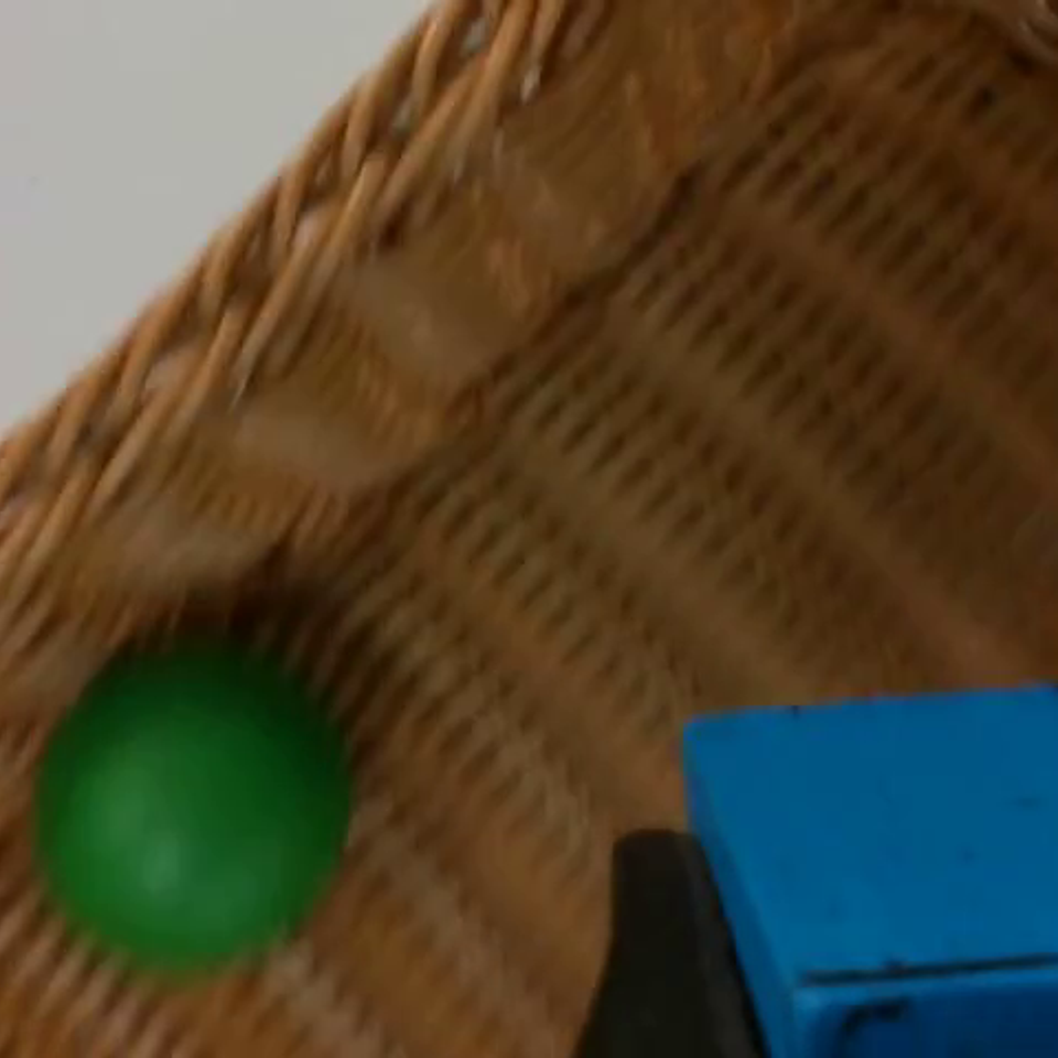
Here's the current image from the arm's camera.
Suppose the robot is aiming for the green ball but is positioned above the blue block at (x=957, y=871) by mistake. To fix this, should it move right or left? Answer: left
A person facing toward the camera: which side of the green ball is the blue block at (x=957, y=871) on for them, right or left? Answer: left
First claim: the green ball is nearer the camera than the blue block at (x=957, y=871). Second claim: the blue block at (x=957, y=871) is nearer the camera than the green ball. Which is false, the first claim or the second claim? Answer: the first claim
